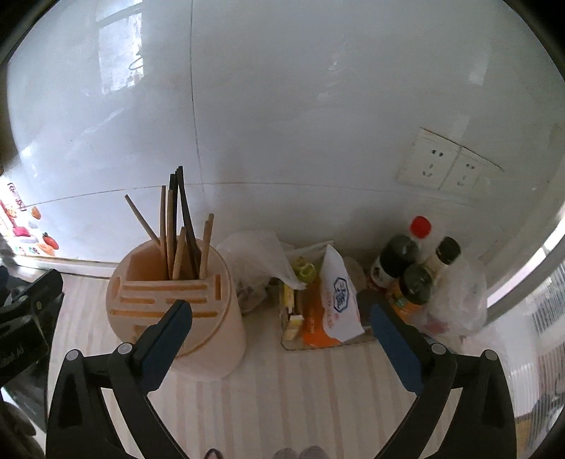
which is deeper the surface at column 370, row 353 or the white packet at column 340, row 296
The surface at column 370, row 353
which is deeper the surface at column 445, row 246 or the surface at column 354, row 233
The surface at column 354, row 233
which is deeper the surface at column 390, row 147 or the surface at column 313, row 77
The surface at column 390, row 147
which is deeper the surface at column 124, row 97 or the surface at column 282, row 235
The surface at column 282, row 235
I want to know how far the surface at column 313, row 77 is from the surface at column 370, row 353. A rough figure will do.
44cm
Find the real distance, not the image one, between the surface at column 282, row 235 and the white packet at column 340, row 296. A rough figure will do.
14cm
